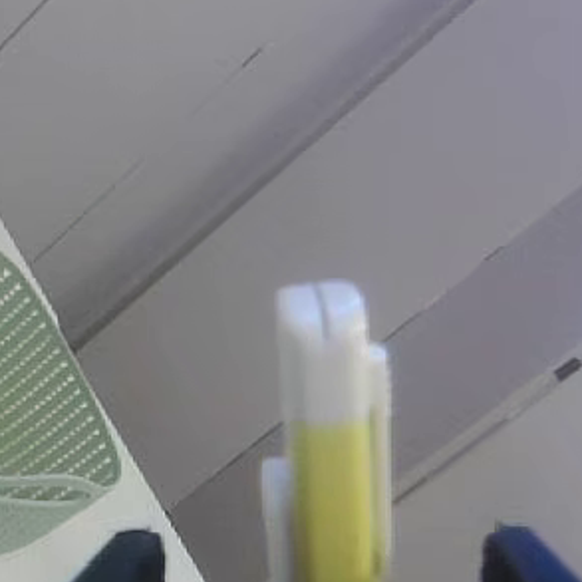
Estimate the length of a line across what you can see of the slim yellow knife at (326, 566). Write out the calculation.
Physical span ≈ 1.3 cm
Edges: (271, 566), (388, 566)
Apparent span = 388 - 271 = 117 px
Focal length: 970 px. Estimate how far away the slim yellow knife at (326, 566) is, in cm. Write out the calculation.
Distance from the camera = focal length * physical span / apparent span = 970 * 1.3 / 117 = 10.8 cm
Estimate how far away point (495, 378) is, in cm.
174.1
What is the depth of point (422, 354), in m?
1.897
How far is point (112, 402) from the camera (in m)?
2.086
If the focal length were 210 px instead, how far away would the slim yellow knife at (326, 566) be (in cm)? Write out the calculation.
Distance from the camera = focal length * physical span / apparent span = 210 * 1.3 / 117 = 2.3 cm
